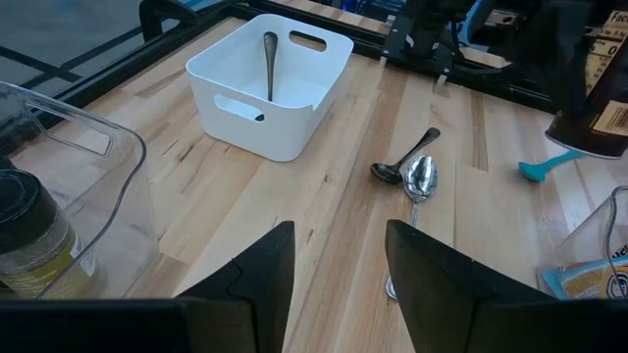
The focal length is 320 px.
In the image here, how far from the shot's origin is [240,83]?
16.64 inches

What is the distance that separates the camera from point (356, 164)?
38.2 centimetres

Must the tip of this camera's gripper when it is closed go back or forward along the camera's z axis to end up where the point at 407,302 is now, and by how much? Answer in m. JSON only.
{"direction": "back", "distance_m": 0.021}

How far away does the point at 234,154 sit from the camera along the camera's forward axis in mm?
362

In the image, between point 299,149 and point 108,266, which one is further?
point 299,149

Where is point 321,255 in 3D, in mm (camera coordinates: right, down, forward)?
(5, 69, 292)

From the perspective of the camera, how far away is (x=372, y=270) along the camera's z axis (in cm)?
29.0

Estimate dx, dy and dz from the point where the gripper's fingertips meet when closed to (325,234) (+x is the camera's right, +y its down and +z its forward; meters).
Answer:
(-0.001, 0.034, 0.198)

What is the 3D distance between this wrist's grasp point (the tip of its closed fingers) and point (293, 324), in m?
0.169

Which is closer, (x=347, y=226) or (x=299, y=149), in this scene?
(x=347, y=226)

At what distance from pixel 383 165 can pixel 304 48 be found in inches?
8.37

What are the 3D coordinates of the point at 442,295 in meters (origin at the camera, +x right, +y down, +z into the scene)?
(0.028, 0.026, 0.070)

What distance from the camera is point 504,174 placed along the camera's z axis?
0.411 m

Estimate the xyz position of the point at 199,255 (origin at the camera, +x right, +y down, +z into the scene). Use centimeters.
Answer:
(-10.1, 6.6, 27.4)

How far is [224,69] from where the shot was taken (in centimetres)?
38.4

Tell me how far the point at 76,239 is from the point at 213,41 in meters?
0.420

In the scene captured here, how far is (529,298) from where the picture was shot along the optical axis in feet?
0.189

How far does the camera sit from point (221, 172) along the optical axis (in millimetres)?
341

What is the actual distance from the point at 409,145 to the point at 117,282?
0.353 metres

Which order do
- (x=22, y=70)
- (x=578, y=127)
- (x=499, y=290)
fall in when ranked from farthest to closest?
(x=22, y=70) > (x=578, y=127) > (x=499, y=290)

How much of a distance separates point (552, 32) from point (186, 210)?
33.3 centimetres

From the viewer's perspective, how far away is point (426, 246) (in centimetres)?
8.4

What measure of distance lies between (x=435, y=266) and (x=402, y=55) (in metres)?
0.547

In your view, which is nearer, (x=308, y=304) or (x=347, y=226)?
(x=308, y=304)

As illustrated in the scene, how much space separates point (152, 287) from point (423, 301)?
238 mm

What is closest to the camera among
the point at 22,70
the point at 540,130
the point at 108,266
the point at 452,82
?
the point at 108,266

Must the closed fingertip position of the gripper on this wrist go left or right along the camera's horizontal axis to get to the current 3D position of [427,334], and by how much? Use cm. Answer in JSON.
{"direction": "right", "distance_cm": 1.7}
